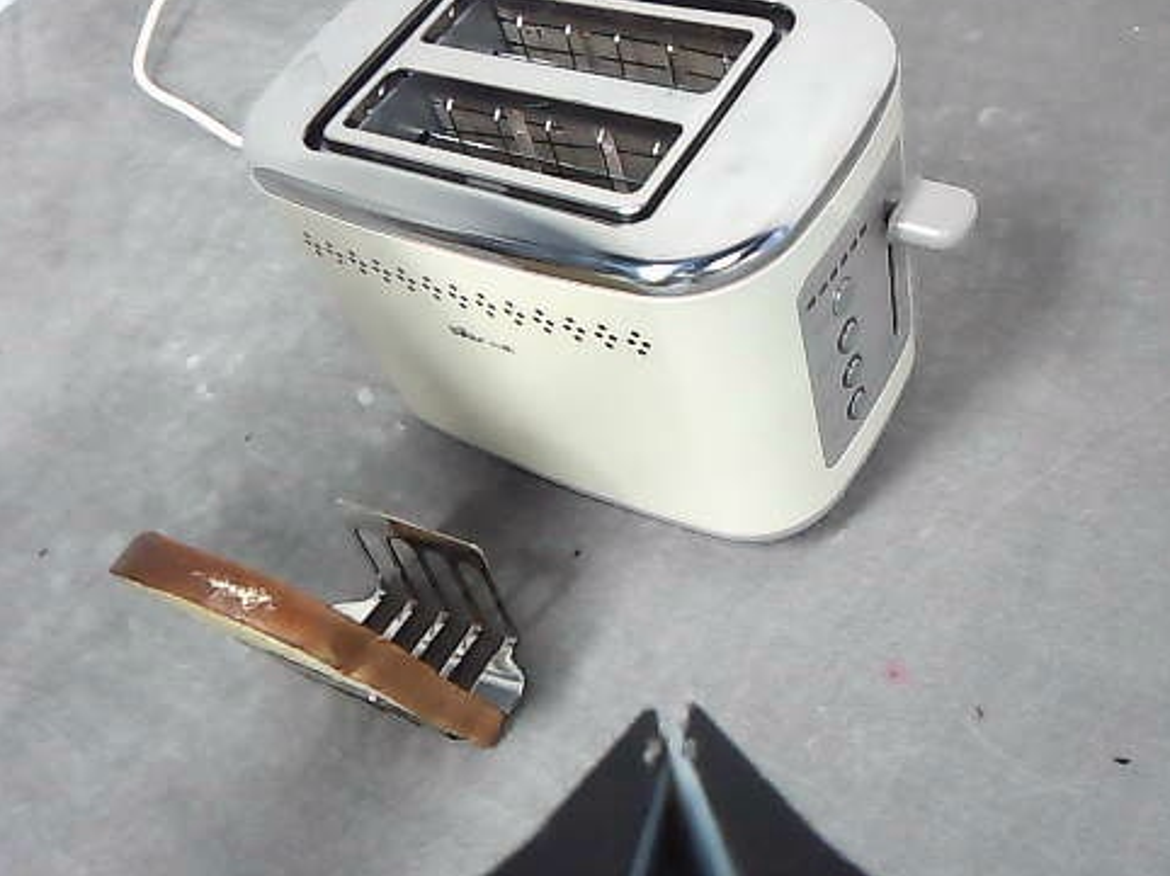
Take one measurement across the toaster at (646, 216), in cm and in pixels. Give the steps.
Physical size: about 27.7 cm
Edge pixels: (284, 68), (913, 326)
Size in the image = sqrt((913 - 284)^2 + (326 - 68)^2) = 680 px
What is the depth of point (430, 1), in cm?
45.4
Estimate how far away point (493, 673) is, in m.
0.48
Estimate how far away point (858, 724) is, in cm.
44.0
